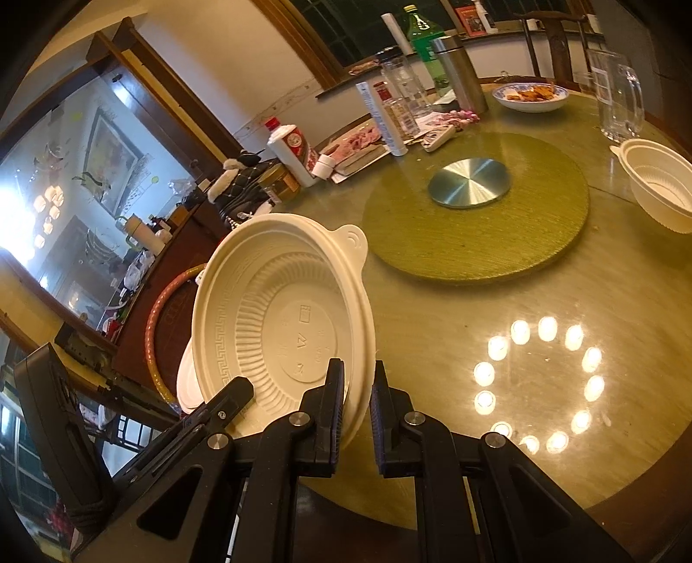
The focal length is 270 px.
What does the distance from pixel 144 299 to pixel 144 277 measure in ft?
0.385

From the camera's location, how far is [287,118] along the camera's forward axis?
152.4cm

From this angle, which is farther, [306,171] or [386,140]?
[306,171]

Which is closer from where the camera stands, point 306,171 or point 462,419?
point 462,419

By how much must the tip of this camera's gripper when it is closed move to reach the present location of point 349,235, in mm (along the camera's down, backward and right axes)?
(-70, -8, -3)

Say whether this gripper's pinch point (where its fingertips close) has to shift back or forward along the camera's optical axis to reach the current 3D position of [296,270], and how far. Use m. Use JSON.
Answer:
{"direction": "forward", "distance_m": 0.044}

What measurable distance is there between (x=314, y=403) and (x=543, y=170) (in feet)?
1.252

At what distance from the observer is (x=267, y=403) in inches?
6.80

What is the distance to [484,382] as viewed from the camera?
202 millimetres

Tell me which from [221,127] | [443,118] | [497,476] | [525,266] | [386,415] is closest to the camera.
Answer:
[497,476]

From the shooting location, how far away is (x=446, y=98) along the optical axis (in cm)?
50.9

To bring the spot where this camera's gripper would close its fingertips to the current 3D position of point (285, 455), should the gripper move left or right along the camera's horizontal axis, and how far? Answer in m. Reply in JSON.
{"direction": "left", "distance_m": 0.020}

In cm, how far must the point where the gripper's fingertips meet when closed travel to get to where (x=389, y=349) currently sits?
14.7

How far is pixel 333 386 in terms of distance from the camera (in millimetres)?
100

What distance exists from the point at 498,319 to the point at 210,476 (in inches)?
9.77

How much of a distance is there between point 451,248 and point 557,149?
0.866 ft

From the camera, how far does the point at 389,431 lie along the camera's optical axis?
76 mm

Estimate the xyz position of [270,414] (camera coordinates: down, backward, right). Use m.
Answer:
(0.080, -0.164, -0.057)

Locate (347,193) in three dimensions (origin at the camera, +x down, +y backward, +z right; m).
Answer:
(-0.201, -0.485, -0.010)

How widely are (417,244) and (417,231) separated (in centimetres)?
2.2

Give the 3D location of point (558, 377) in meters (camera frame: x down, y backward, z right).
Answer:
(0.066, -0.166, 0.170)

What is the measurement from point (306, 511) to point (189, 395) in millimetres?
190

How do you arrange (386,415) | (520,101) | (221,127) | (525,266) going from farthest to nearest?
(221,127) > (520,101) > (525,266) > (386,415)

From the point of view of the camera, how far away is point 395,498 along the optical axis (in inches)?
7.09

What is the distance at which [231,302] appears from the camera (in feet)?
0.611

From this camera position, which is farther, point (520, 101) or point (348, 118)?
point (348, 118)

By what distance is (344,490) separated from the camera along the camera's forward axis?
204 millimetres
